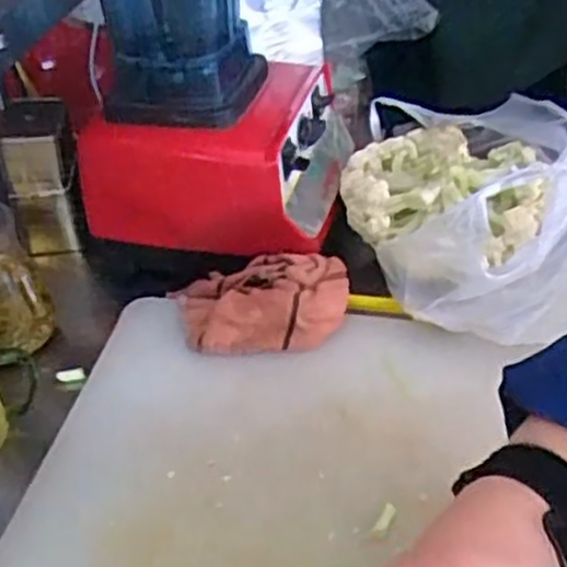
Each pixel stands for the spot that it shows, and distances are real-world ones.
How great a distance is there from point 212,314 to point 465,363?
0.207 meters

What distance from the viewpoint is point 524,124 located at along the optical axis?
783mm

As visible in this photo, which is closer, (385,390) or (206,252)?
(385,390)

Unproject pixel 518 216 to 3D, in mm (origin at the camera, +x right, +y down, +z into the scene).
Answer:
(202, -59, 742)

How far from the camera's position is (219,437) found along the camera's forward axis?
62.0cm

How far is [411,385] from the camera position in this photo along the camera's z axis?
65.6 cm

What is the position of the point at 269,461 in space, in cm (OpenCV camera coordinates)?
(-1.1, 12.7, 60.6)

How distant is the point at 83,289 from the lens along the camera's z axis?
0.887 metres

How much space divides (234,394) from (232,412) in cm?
2.0

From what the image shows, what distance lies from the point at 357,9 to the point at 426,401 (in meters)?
0.616

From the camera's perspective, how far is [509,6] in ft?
3.784

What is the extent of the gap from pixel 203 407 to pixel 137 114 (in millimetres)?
267

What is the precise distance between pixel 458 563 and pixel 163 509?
315 millimetres

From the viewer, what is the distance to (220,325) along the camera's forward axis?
693 mm

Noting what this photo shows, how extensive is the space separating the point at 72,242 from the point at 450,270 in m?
0.401

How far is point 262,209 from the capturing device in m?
0.736

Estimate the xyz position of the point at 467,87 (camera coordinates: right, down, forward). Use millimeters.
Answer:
(264, -284, 1220)

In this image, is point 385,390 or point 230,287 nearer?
point 385,390

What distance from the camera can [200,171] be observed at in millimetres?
712

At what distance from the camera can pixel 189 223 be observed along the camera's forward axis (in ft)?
2.440
